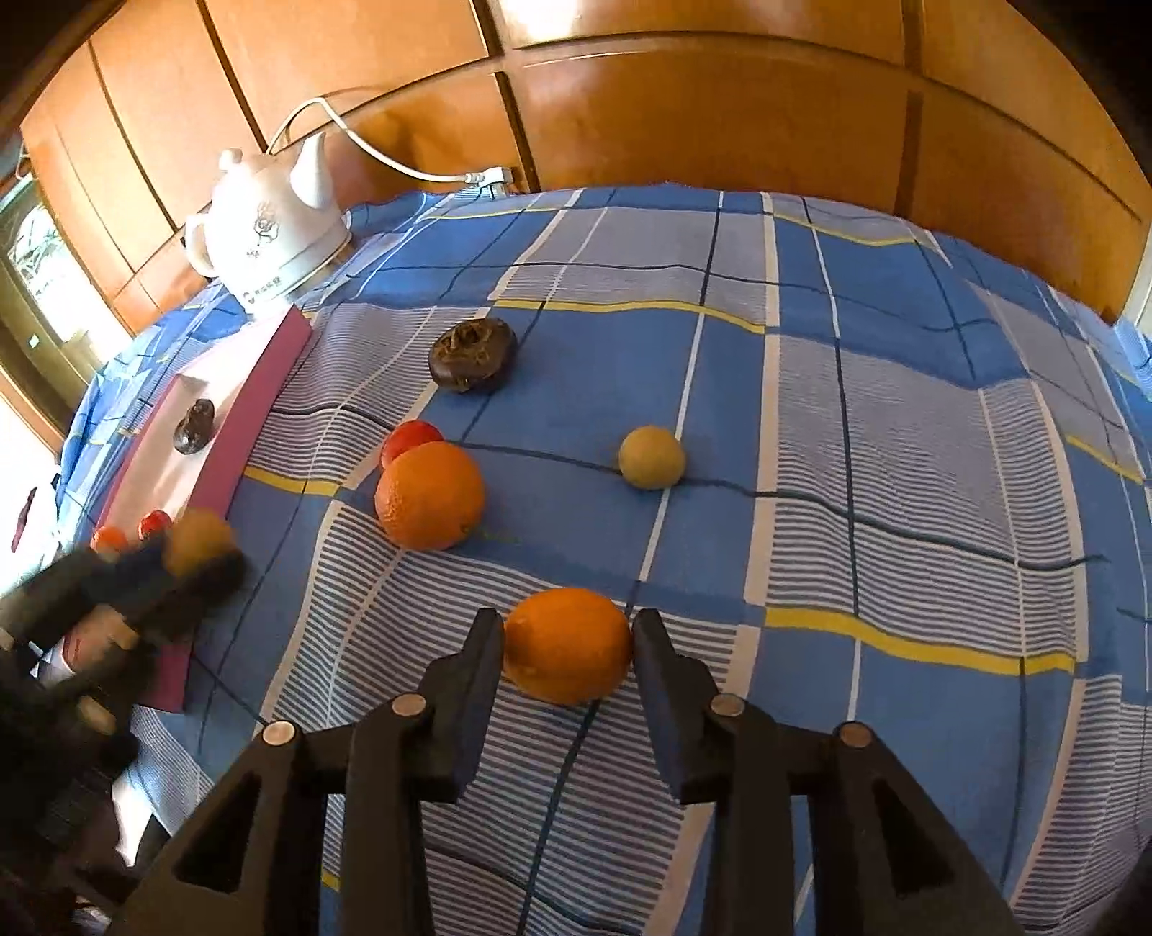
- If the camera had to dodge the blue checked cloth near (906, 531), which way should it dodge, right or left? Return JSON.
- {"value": "left"}
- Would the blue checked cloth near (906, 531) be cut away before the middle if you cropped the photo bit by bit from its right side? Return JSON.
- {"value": "yes"}
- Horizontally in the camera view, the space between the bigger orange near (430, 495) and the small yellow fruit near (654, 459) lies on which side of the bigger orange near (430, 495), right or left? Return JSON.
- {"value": "right"}
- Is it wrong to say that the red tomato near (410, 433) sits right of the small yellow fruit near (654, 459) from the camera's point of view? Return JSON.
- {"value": "yes"}
